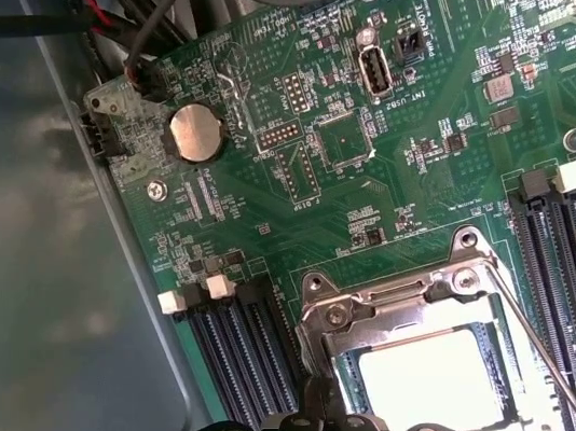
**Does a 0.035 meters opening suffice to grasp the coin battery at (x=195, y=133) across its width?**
Yes.

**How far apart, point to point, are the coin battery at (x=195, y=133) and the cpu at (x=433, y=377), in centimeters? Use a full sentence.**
The distance from the coin battery at (x=195, y=133) to the cpu at (x=433, y=377) is 12.3 centimeters.

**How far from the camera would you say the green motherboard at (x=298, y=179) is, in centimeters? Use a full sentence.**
Looking through the camera, the green motherboard at (x=298, y=179) is about 15.4 centimeters away.

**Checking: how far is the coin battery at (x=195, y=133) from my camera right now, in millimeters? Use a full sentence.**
The range from the camera to the coin battery at (x=195, y=133) is 152 millimeters.

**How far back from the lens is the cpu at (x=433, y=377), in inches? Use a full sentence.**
Along the camera's viewing axis, the cpu at (x=433, y=377) is 6.0 inches out.

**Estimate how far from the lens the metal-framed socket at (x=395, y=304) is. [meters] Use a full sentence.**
From where the picture was taken, the metal-framed socket at (x=395, y=304) is about 0.151 meters away.

